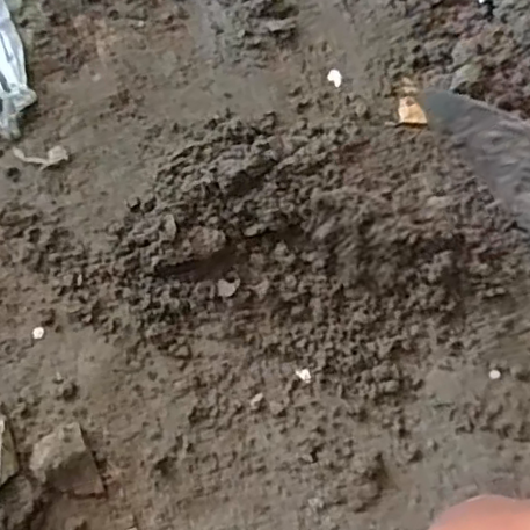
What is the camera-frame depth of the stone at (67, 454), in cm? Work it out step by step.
Edges: (28, 464), (97, 464)
Real span across the view ≈ 5.4 cm
Apparent span = 97 - 28 = 69 px
Focal length ≈ 730 px
Depth = focal length · real span / apparent span = 730 · 5.4 / 69 = 57.1 cm
